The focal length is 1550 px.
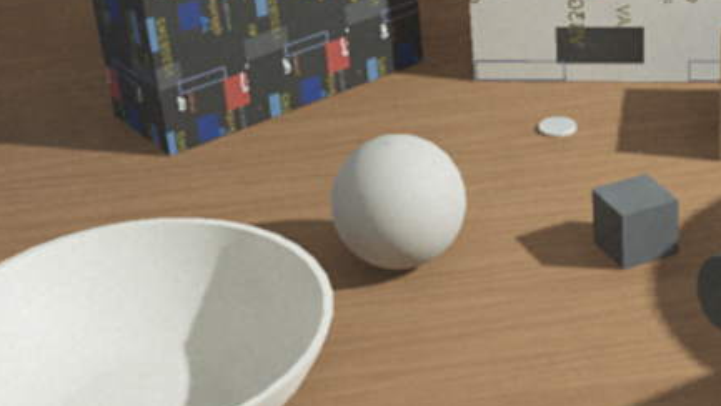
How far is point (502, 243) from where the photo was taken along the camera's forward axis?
26.44 inches

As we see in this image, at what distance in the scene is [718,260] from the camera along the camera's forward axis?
0.42m

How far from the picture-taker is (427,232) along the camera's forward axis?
0.63 metres

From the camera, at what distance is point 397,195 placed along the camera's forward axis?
0.63 metres

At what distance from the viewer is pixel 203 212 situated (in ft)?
2.37

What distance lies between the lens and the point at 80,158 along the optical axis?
781mm

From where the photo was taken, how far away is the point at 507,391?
57.9 centimetres

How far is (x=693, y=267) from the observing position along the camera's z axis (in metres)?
0.64

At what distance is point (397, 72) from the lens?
32.87 inches
